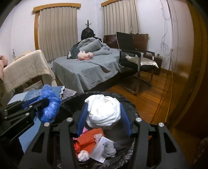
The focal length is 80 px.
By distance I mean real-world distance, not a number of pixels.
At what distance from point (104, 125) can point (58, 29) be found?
3004mm

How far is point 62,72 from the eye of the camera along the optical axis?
1.300m

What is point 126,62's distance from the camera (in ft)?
3.748

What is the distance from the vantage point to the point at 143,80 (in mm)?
1465

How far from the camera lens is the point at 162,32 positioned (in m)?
1.326

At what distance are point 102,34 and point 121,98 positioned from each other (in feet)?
10.763

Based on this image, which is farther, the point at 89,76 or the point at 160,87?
the point at 160,87

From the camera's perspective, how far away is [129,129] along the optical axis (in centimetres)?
6.9

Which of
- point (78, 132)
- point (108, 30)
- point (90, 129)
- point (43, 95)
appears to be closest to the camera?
point (78, 132)

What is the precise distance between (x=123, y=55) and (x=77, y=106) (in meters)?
1.105

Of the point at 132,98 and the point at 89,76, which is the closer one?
the point at 89,76

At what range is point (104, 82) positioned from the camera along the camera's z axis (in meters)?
1.174

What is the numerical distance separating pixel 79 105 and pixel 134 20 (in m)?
2.602

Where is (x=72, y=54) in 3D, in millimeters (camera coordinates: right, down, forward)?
(-684, -667, 1547)

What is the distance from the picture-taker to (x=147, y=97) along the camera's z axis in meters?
1.048

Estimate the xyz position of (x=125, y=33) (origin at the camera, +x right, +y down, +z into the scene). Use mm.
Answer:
(368, -893, 1135)

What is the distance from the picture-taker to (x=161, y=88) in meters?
1.210
